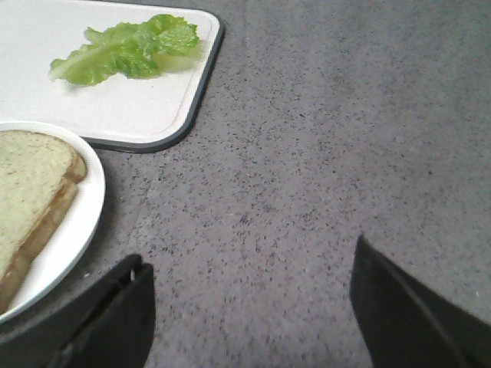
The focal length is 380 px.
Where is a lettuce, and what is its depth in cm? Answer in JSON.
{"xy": [128, 49], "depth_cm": 40.3}
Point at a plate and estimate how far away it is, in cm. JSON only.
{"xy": [70, 239], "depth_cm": 27.2}
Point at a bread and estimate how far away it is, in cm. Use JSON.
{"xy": [41, 168], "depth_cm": 28.6}
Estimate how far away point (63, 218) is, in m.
0.285
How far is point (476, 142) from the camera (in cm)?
35.4
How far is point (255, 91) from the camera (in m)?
0.397
